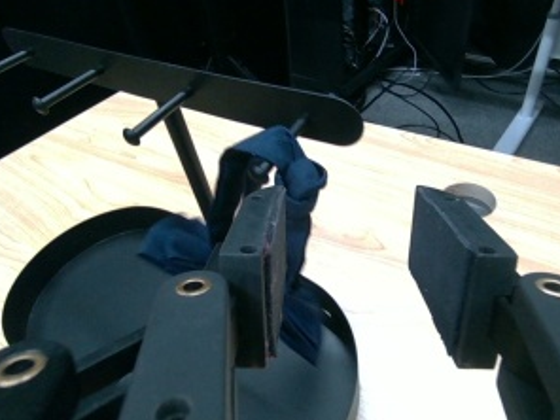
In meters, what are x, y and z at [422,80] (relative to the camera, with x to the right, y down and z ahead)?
(0.655, -0.594, 1.825)

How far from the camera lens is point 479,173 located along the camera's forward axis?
391 millimetres

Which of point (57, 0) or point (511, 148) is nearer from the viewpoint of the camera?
point (57, 0)

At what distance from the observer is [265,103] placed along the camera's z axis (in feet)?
0.605

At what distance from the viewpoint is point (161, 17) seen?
142.3 centimetres

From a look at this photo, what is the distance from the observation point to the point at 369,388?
10.36 inches

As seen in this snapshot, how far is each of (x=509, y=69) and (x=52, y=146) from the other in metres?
1.781

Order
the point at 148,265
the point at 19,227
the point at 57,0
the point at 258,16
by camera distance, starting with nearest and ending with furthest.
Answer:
the point at 148,265
the point at 19,227
the point at 57,0
the point at 258,16

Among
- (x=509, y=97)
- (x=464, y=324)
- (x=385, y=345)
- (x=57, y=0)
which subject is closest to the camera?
(x=464, y=324)

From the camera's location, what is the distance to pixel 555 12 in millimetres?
1197

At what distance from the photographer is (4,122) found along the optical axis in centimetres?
110.1

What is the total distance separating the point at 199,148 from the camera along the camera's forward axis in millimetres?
504

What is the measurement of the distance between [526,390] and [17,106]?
4.273 ft

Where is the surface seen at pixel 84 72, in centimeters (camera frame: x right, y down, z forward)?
(-11.4, -8.1, 25.0)

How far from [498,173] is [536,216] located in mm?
64

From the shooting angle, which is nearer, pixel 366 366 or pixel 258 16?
pixel 366 366

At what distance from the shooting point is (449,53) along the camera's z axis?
148.5 cm

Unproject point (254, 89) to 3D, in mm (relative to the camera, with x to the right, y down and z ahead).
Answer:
(-11, -53, 183)

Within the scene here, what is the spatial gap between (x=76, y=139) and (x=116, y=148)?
0.244 feet

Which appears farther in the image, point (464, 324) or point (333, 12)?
point (333, 12)

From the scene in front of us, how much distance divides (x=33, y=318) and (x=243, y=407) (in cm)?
20.1

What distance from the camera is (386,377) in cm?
26.6

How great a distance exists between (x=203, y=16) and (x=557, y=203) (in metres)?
1.323
